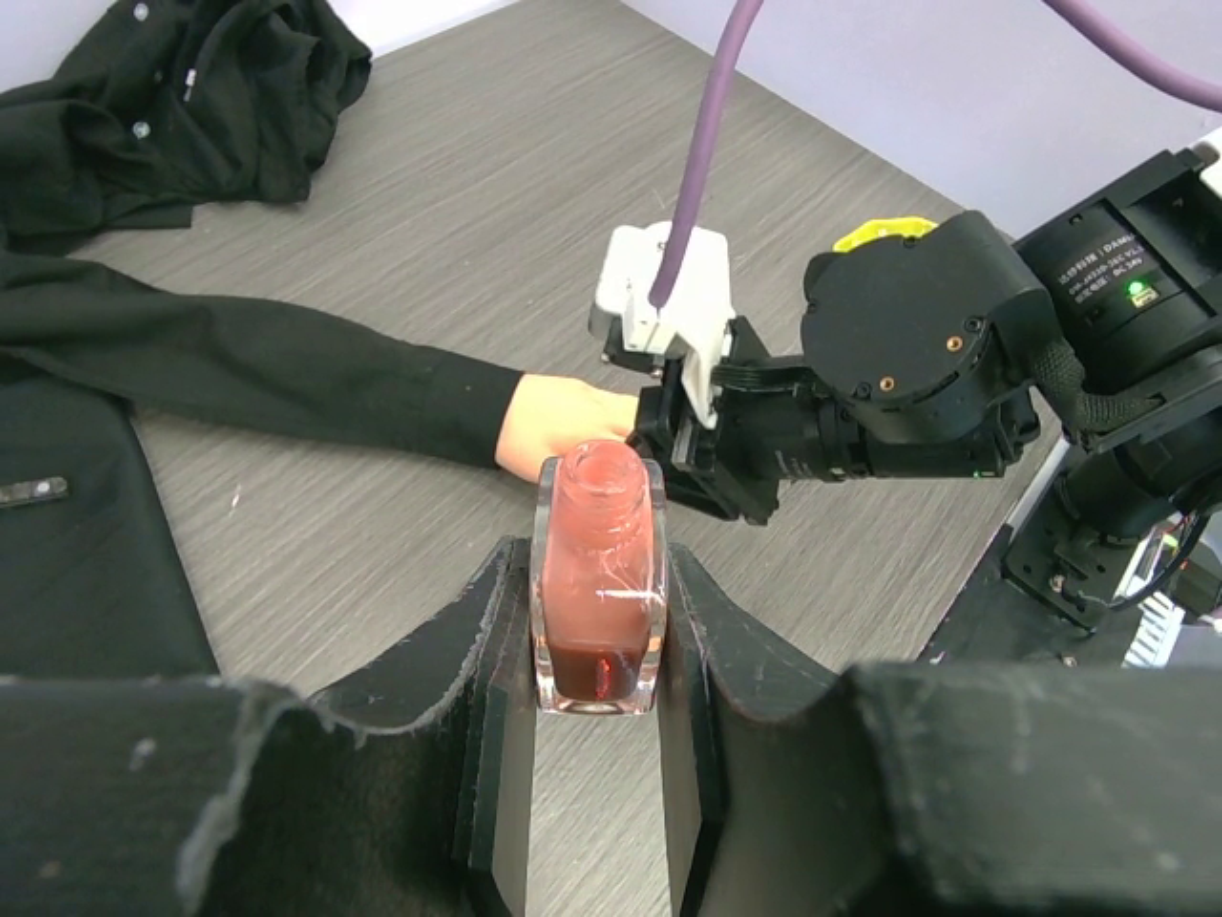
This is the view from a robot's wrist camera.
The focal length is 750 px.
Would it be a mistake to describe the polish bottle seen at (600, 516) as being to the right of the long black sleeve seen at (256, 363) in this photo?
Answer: no
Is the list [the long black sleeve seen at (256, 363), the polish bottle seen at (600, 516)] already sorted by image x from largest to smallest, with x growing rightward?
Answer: no
